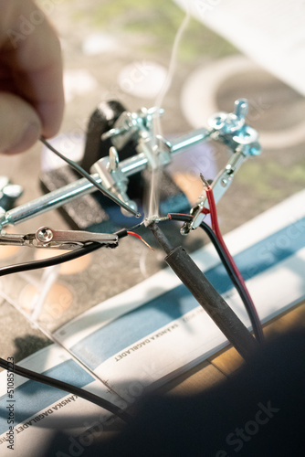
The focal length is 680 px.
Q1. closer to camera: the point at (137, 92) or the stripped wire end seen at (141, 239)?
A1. stripped wire end seen at (141, 239)

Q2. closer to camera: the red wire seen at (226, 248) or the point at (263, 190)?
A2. red wire seen at (226, 248)

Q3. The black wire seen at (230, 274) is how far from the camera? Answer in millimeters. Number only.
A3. 336

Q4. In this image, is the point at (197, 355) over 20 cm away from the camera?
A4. Yes

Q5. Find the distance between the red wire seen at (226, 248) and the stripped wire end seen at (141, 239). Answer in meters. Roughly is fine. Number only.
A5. 0.05

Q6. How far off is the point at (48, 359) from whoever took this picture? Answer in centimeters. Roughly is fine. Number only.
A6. 34

